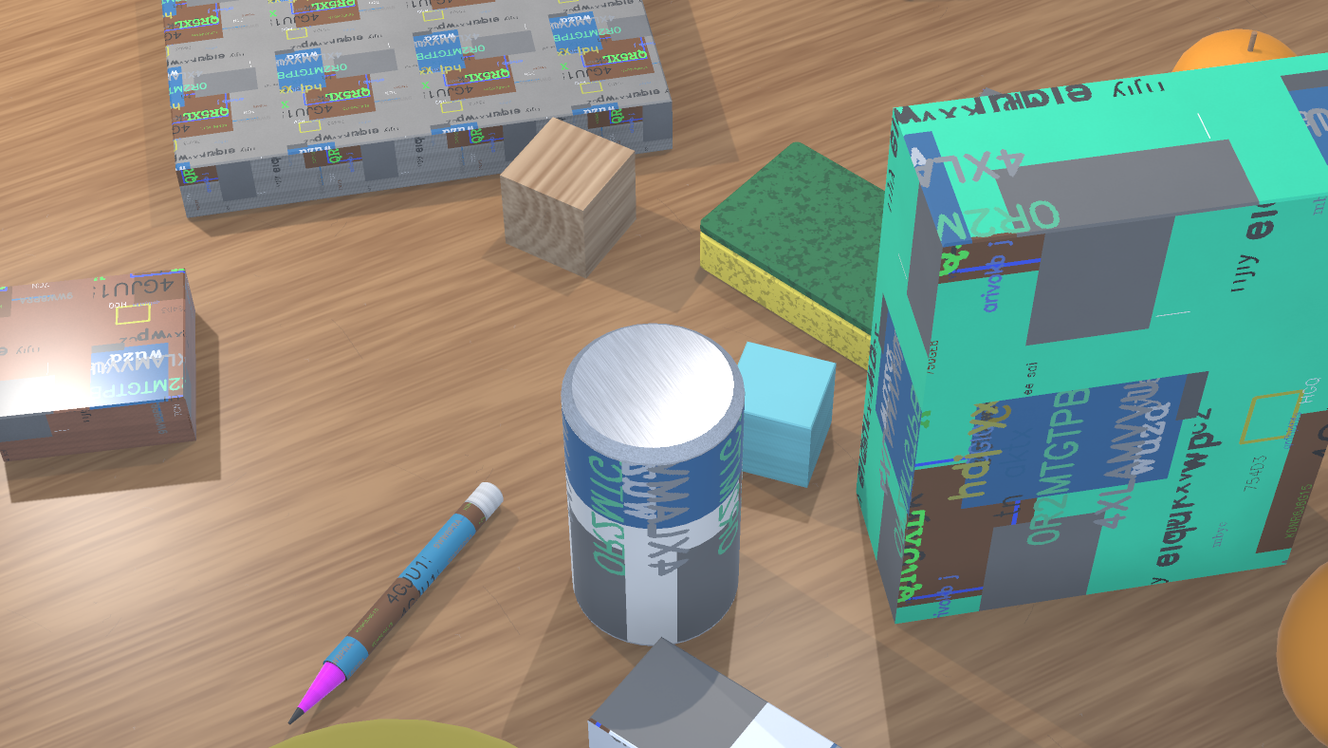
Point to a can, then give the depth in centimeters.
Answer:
(654, 481), 79.9 centimeters

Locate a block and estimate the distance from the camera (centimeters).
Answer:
(784,412), 90.9 centimeters

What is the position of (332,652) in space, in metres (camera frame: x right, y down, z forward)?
(-0.127, 0.107, 0.870)

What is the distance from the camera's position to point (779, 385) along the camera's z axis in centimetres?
91.8

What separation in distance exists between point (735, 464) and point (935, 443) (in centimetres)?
7.3

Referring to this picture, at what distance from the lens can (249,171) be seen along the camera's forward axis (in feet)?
3.351

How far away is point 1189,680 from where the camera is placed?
872mm

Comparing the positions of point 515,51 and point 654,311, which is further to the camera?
point 515,51

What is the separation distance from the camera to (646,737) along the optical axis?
0.814m

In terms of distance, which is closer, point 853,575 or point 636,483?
point 636,483

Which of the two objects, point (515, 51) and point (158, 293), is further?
point (515, 51)

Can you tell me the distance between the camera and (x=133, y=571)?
0.908 meters

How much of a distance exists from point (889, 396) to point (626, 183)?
0.217m

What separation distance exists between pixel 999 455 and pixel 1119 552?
0.093 metres

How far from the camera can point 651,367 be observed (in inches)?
32.09

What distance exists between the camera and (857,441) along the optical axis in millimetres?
949

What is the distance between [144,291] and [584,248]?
0.624 ft

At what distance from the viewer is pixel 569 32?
3.511 feet

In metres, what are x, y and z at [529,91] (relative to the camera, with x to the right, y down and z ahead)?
(-0.062, -0.130, 1.044)
